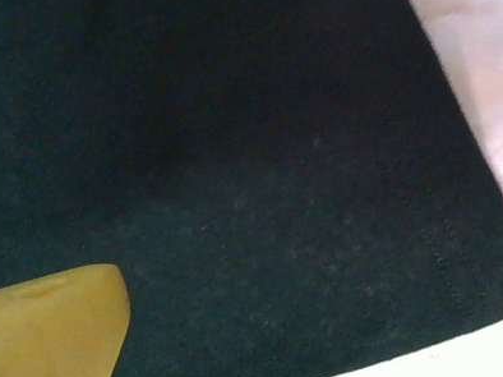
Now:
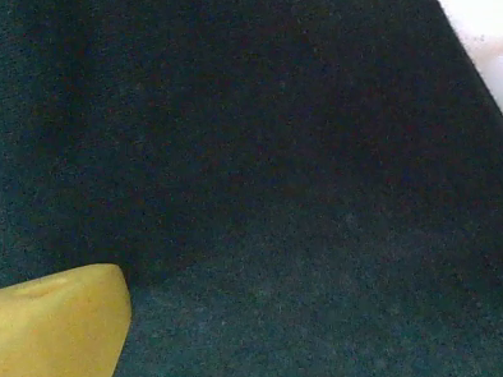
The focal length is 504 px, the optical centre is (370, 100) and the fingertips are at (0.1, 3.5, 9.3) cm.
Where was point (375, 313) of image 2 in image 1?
[332, 223]
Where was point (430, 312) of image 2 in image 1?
[375, 222]
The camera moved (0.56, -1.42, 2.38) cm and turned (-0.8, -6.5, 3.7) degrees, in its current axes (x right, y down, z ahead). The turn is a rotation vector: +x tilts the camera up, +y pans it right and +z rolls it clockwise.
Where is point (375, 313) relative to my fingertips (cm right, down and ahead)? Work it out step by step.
In image 1: (332, 223)
Lens distortion: small
Corrected for the turn = (332, 223) rotated by (0.8, 6.5, -3.7) degrees = (397, 216)
Shift in y = 216 - 313 = -97 px
Pixels from centre = 216 - 100 = 116 px
Depth = (focal length * move down - pixels from centre * move ahead) / shift = (504 * (-1.42) - 116 * 2.38) / (-97) = (-715.68 - 276.08) / (-97) = -991.76 / (-97) = 10.2 cm
Right of the camera = (x - centre x) * depth / focal length = (375 - 370) * 10.2 / 504 = 0.1 cm
Down from the camera = (y - centre y) * depth / focal length = (313 - 100) * 10.2 / 504 = 4.3 cm
Offset = (right, down, depth) - fingertips = (0.1, 4.3, 10.2) - (0.1, 3.5, 9.3) = (0.0, 0.8, 0.9) cm
Would closing now pinch that exact spot? maybe
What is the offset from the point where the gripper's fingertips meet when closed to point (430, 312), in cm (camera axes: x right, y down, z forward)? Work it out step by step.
In image 1: (375, 222)
Lens distortion: small
Corrected for the turn = (375, 222) rotated by (0.8, 6.5, -3.7) degrees = (440, 213)
Shift in y = 213 - 312 = -99 px
Pixels from centre = 213 - 100 = 113 px
Depth = (focal length * move down - pixels from centre * move ahead) / shift = (504 * (-1.42) - 113 * 2.38) / (-99) = (-715.68 - 268.94) / (-99) = -984.62 / (-99) = 9.9 cm
Right of the camera = (x - centre x) * depth / focal length = (430 - 370) * 9.9 / 504 = 1.2 cm
Down from the camera = (y - centre y) * depth / focal length = (312 - 100) * 9.9 / 504 = 4.2 cm
Offset = (right, down, depth) - fingertips = (1.2, 4.2, 9.9) - (0.1, 3.5, 9.3) = (1.1, 0.7, 0.6) cm
Would closing now pinch that exact spot? yes
